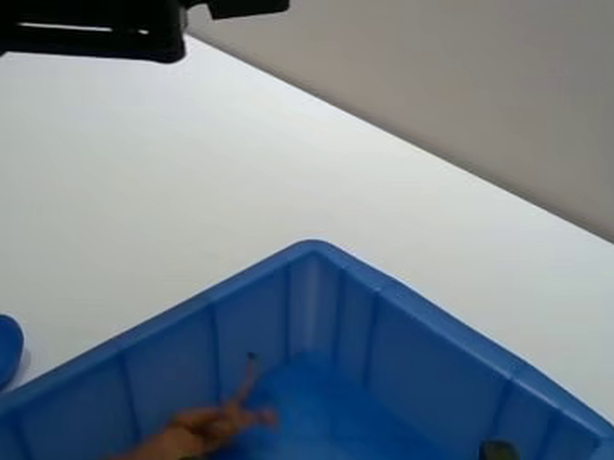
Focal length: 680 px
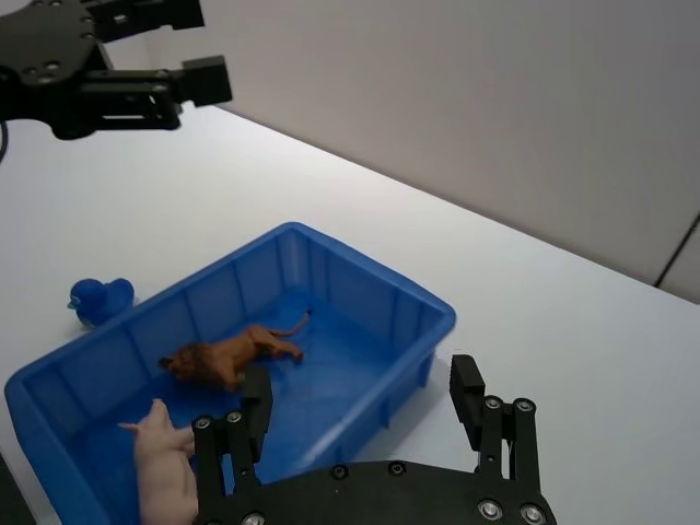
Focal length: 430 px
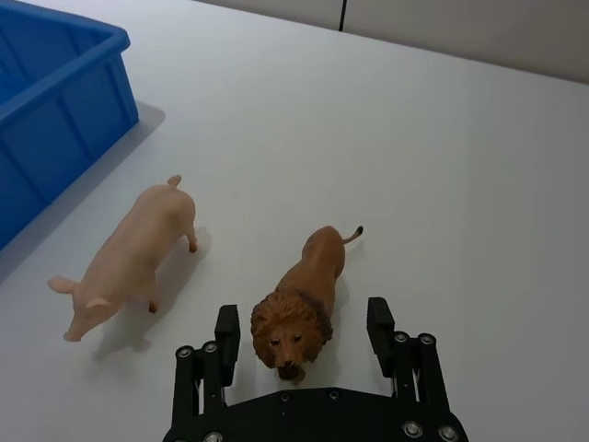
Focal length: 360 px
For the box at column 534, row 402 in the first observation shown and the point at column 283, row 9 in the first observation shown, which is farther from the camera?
Comparing the box at column 534, row 402 in the first observation shown with the point at column 283, row 9 in the first observation shown, the object at greater depth is the box at column 534, row 402 in the first observation shown.
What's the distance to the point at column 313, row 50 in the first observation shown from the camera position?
The point at column 313, row 50 in the first observation shown lies at roughly 650 millimetres from the camera.
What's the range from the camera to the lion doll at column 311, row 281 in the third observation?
From where the picture was taken, the lion doll at column 311, row 281 in the third observation is about 166 millimetres away.
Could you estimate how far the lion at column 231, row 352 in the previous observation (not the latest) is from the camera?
The lion at column 231, row 352 in the previous observation (not the latest) sits 329 millimetres from the camera.
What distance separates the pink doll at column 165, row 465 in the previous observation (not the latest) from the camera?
The camera's distance to the pink doll at column 165, row 465 in the previous observation (not the latest) comes out to 254 millimetres.
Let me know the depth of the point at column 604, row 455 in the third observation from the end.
From where the picture was taken, the point at column 604, row 455 in the third observation from the end is about 241 millimetres away.
